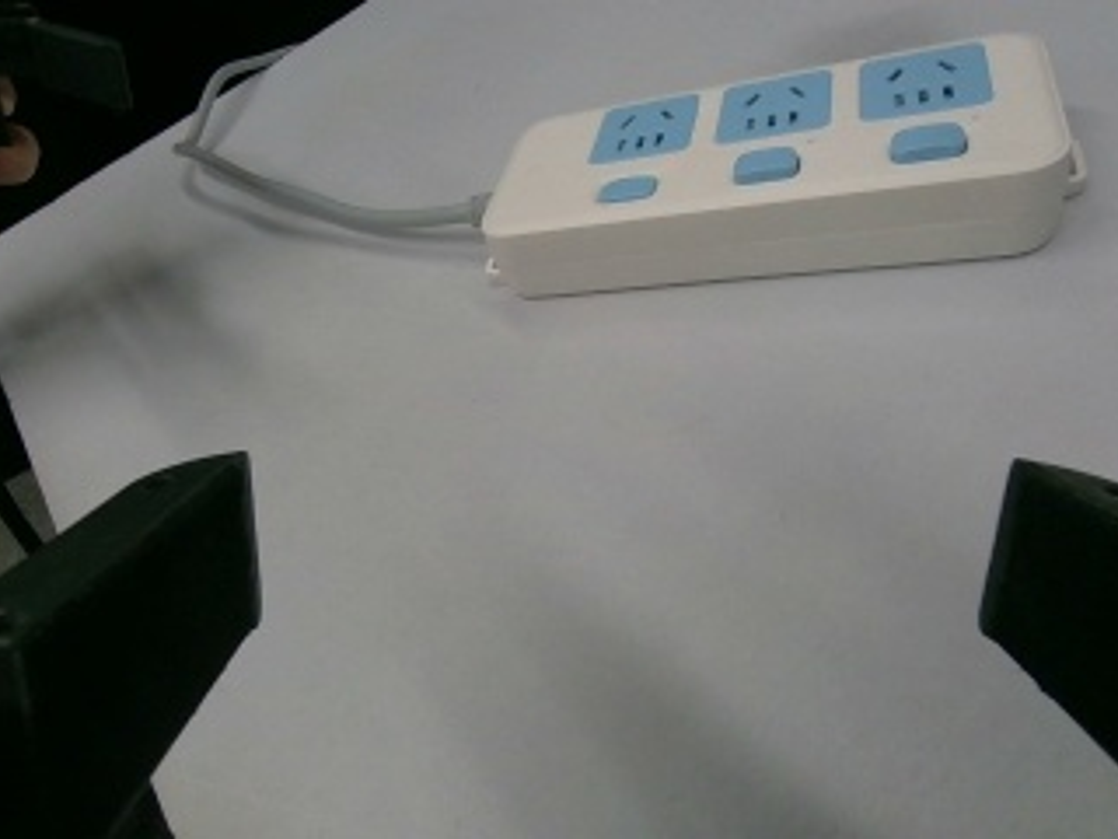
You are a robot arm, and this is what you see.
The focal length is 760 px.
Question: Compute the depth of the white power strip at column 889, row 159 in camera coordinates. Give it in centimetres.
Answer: 19.7 centimetres

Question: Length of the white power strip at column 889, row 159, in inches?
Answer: 6.2 inches

